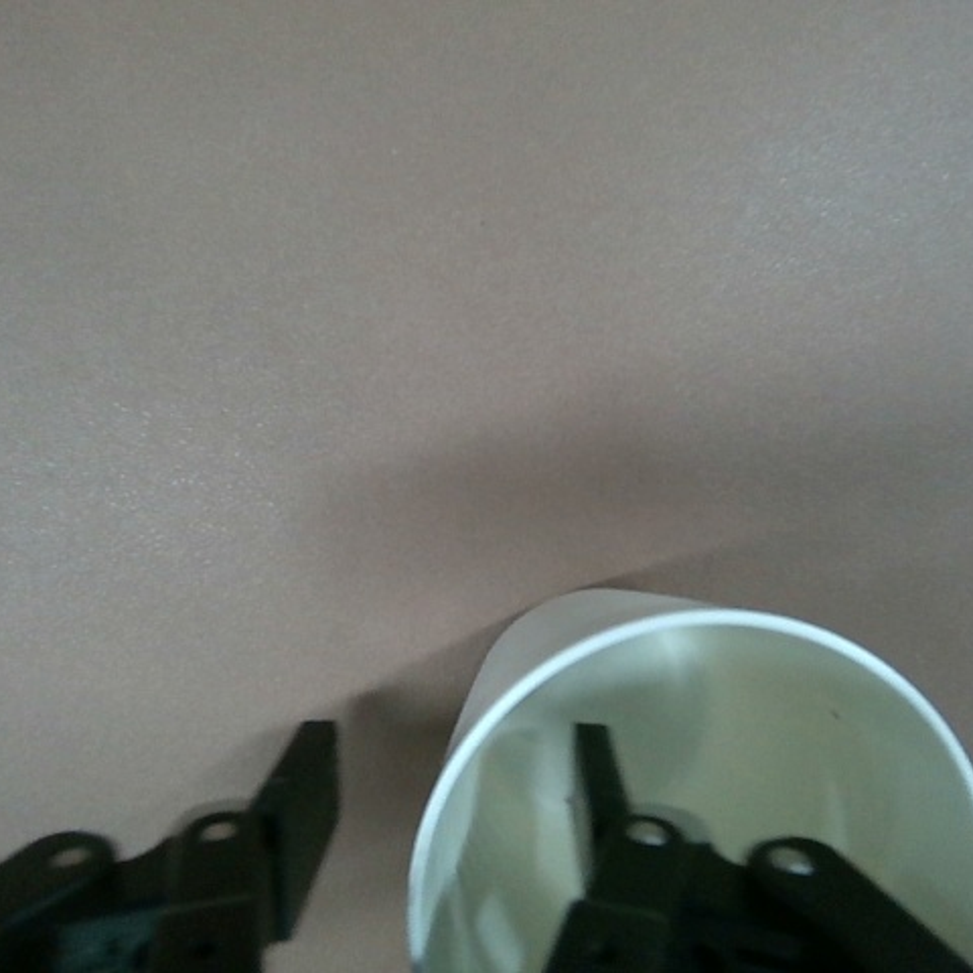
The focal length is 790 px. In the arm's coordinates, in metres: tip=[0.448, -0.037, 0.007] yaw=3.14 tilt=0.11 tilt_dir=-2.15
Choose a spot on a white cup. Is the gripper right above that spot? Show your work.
White cup: pixel (759, 724)
Going straight down, the gripper lands at: (451, 792)
Error right in the image ≈ 0.066 m
Error up in the image ≈ 0.011 m
Image right, in the arm's axes = (cos(yaw), sin(yaw)) = (cos(3.14), sin(3.14)) = (-1.000, 0.002)
Image up, in the arm's axes = (-sin(yaw), cos(yaw)) = (-0.002, -1.000)
Move = error right × image right + error up × image up = 0.066 × (-1.000, 0.002) + 0.011 × (-0.002, -1.000) = (-0.066, -0.011) m
Goal = tip + move = (0.448, -0.037) + (-0.066, -0.011) = (0.382, -0.048) m
Length of the move = √((-0.066)² + (-0.011)²) = 0.067 m
Lined up (within 0.02 m)? 0.067 ≥ 0.02, so no
